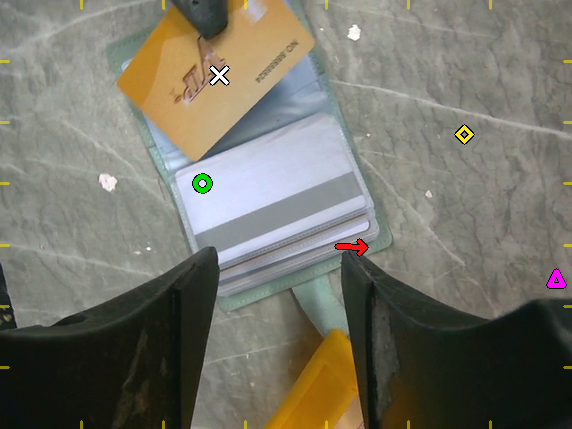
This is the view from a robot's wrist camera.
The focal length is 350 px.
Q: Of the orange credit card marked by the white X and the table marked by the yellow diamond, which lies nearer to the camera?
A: The orange credit card.
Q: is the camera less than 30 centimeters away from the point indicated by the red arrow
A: Yes.
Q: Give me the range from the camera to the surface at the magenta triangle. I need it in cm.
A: 20 centimeters.
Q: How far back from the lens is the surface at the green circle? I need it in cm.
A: 18 centimeters.
